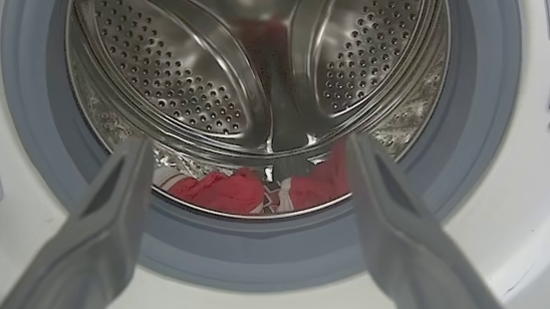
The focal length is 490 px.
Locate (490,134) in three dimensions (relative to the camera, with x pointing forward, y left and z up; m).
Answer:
(0.347, -0.150, 0.014)

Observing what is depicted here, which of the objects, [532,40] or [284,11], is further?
[284,11]

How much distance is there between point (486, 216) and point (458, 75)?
112 mm

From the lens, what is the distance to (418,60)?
0.717m

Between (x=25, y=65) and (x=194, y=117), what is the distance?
458 mm

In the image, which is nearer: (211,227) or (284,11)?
(211,227)

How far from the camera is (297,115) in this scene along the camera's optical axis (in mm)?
776

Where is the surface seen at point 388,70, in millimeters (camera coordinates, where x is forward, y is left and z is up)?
(749, -172, 128)

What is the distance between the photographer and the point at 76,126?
0.380 metres

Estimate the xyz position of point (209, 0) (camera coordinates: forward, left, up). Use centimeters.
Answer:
(67.2, 9.2, 21.5)

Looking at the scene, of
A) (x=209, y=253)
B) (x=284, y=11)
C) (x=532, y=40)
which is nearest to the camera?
(x=532, y=40)

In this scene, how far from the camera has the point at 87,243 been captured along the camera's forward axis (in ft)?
0.269

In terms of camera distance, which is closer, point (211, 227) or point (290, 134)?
point (211, 227)

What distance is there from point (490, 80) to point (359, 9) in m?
0.406

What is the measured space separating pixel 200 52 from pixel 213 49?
0.021 m

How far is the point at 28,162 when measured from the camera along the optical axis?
1.158ft

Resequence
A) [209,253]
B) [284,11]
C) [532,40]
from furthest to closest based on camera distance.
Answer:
[284,11] → [209,253] → [532,40]

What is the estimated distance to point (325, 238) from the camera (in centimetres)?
42.1

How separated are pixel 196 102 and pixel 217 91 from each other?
0.039 meters

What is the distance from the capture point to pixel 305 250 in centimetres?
41.2

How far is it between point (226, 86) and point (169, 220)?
0.357m

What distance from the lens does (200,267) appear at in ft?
1.317

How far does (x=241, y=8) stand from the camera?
0.683m
